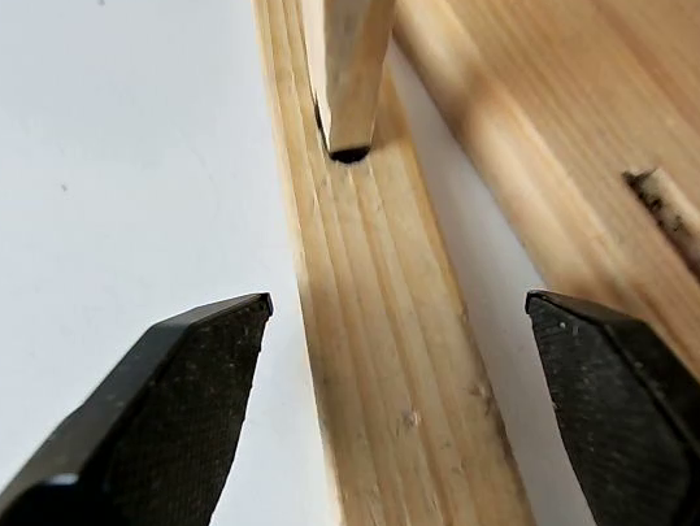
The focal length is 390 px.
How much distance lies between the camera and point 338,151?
118mm

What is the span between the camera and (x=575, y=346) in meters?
0.071

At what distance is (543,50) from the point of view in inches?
5.05

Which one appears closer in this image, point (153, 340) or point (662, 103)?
point (153, 340)

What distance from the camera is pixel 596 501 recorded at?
0.064 meters

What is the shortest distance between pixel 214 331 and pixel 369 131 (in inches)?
2.67

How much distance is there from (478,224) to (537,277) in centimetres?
2.6

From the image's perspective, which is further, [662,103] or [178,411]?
[662,103]

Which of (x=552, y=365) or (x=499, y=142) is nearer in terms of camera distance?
(x=552, y=365)

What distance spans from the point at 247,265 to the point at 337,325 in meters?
0.036

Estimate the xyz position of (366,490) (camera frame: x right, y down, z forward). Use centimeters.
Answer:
(0.4, 4.8, 8.2)

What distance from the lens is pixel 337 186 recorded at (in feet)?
0.379

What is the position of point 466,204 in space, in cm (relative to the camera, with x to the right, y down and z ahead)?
(4.1, -2.1, 13.6)

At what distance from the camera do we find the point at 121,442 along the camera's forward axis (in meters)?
0.054

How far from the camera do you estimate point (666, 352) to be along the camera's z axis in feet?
0.189

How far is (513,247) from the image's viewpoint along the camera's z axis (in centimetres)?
13.0

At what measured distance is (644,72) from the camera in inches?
4.95

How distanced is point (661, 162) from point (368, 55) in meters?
0.093

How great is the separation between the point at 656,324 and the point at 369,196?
8.1 cm

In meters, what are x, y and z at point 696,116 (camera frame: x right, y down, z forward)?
(0.111, -0.047, 0.118)

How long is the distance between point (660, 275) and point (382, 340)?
7.4 cm
